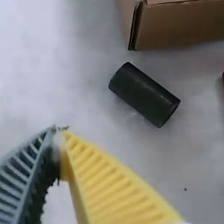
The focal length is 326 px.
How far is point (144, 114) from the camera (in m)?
0.174
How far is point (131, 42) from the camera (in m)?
0.191
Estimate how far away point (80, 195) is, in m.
0.098
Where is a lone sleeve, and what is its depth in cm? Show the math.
Position in the image: (145, 94)
Endpoints: (114, 73), (171, 115)
Span in the image = √((171 - 114)² + (115 - 73)²) = 71 px
True span ≈ 3.7 cm
Depth = focal length · true span / span in the image = 326 · 3.7 / 71 = 17.0 cm
